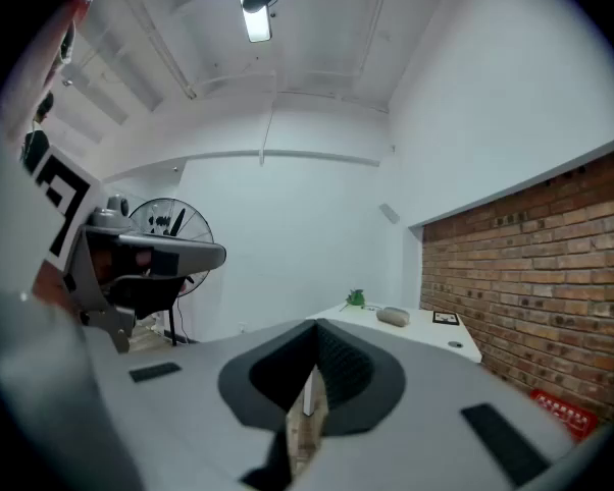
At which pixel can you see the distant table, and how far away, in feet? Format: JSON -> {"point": [438, 337], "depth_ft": 1.6}
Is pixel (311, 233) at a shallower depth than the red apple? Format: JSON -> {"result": null}
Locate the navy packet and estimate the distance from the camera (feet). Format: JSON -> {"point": null, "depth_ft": null}
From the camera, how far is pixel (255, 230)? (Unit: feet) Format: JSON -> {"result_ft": 4.7}
